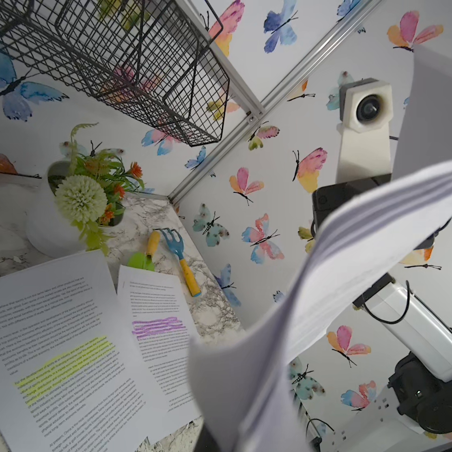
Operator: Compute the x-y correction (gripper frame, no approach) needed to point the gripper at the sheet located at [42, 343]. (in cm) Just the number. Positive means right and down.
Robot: (-27.1, 19.9)
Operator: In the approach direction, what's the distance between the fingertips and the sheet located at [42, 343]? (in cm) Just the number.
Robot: 22.5
